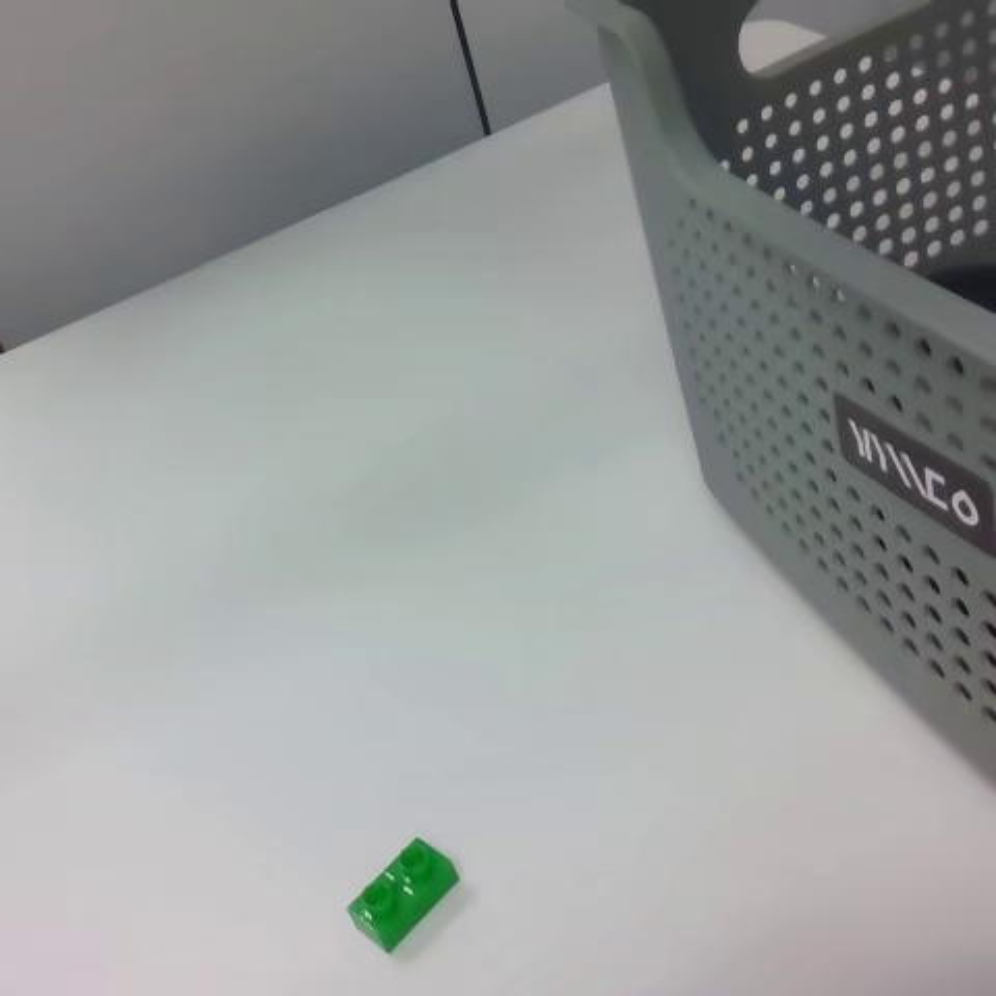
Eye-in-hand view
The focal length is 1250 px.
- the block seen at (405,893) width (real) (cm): 1.9
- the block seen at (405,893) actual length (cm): 3.4
